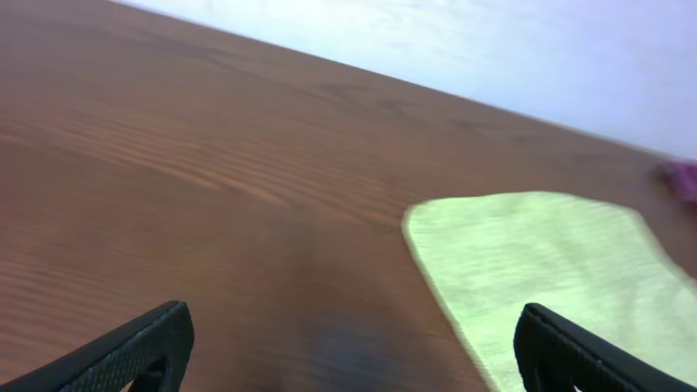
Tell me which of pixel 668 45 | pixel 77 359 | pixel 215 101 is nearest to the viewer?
pixel 77 359

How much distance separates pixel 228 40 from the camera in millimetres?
543

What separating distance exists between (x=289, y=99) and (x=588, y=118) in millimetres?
537

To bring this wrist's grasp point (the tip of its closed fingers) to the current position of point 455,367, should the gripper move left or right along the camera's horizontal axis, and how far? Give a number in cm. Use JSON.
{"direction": "right", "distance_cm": 7.6}

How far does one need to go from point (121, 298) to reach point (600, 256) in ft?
1.488

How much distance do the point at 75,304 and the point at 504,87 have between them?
0.641 meters

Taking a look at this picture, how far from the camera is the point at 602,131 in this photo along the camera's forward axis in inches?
25.41

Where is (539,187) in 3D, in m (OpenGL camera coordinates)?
(0.247, 0.012, -0.461)

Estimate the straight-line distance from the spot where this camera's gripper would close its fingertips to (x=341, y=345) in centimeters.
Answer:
16.1

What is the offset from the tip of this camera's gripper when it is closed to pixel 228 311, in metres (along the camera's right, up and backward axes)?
(-0.082, -0.044, -0.143)

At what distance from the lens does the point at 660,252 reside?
0.422 metres

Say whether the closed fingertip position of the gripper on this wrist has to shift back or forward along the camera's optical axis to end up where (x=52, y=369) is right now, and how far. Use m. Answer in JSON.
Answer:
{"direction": "back", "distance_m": 0.036}

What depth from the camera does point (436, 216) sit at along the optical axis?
36.4 centimetres

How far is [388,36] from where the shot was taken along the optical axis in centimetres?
57.3

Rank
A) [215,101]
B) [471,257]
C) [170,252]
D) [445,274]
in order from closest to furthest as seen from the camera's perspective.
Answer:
1. [170,252]
2. [445,274]
3. [471,257]
4. [215,101]

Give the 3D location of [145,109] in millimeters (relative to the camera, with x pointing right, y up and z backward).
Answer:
(-217, 92, -371)

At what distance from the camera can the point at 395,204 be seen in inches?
14.31

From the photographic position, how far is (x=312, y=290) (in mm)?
267

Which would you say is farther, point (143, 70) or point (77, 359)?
point (143, 70)

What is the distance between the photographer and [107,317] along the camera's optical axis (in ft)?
0.710

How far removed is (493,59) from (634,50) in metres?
0.219

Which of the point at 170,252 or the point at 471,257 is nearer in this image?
the point at 170,252

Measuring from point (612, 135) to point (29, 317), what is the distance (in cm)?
82.7

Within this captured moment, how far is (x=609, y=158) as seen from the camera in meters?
0.586

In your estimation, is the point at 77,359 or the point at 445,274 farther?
the point at 445,274

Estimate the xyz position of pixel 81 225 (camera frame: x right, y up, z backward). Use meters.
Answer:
(-0.197, -0.021, -0.256)

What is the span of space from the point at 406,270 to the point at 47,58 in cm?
45.5
